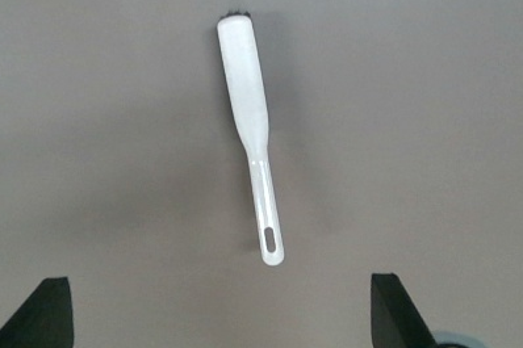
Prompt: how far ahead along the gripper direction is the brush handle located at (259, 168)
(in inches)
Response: approximately 16.1 in

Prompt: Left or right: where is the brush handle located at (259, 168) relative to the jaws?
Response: right

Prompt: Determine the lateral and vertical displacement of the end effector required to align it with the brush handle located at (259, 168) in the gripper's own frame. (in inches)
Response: 0.7 in to the right, then 2.6 in down

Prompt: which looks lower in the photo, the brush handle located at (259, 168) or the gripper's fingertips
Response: the gripper's fingertips

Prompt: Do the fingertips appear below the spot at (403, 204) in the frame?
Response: yes

